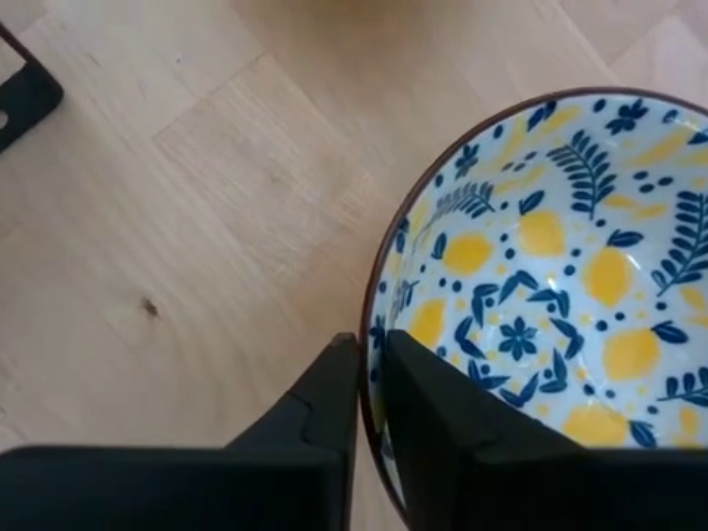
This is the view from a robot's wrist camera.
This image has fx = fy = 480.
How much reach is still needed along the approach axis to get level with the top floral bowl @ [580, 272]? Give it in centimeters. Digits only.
3
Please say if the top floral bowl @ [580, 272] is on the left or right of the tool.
right
